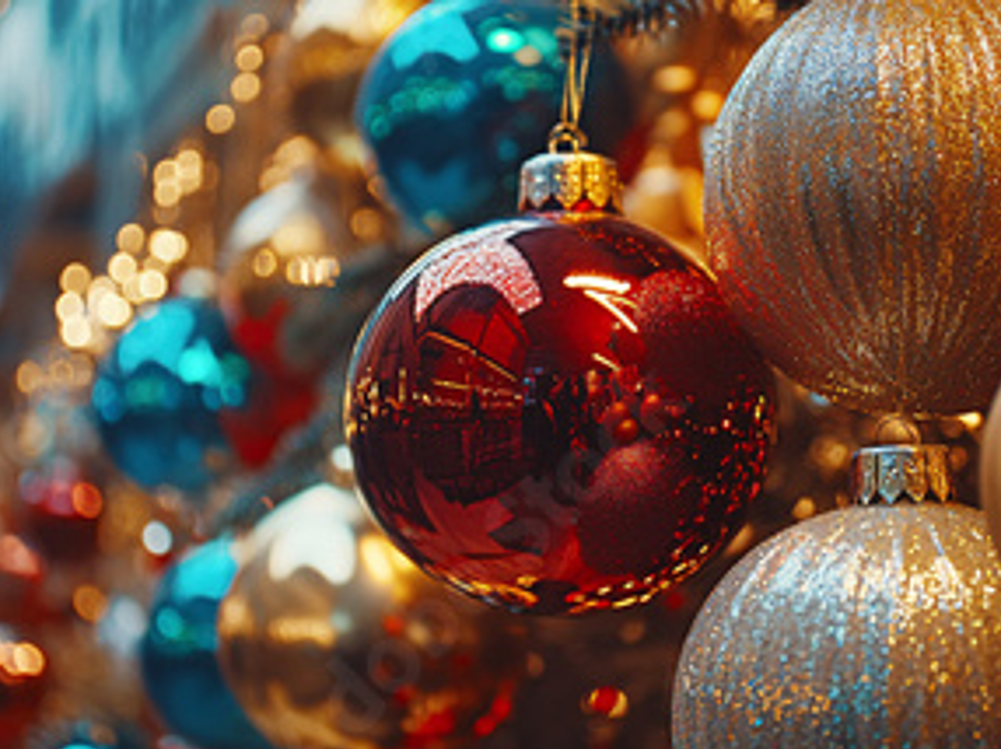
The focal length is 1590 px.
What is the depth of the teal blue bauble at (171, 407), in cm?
95.8
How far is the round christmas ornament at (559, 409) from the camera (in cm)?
43.9
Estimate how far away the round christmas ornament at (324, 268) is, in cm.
87.7
